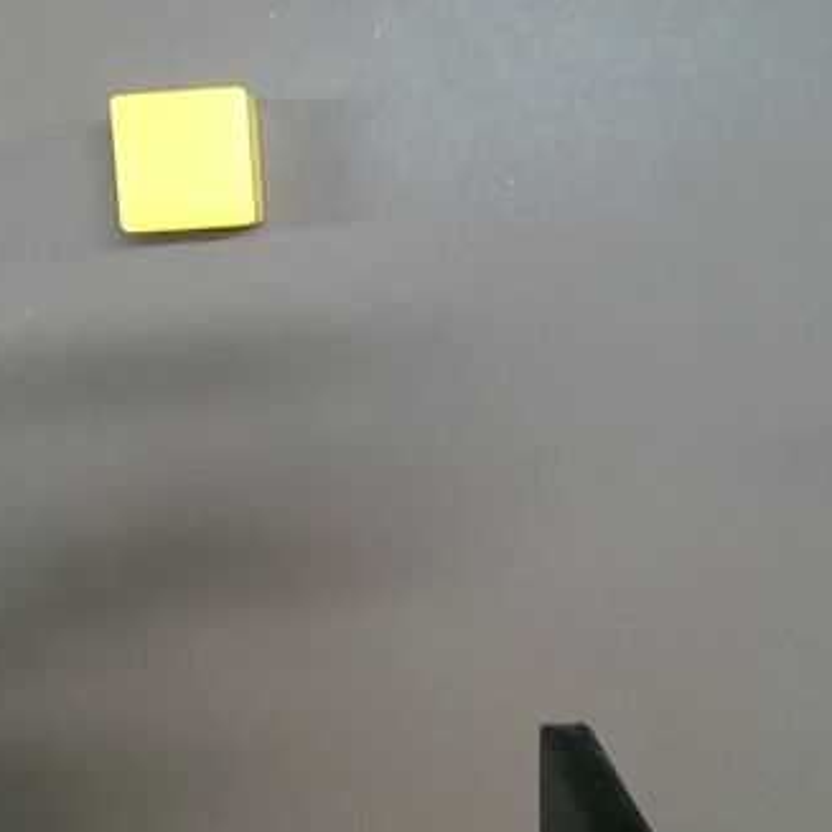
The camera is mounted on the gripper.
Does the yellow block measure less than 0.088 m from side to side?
yes

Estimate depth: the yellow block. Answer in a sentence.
The yellow block appears at a camera distance of 0.366 m.

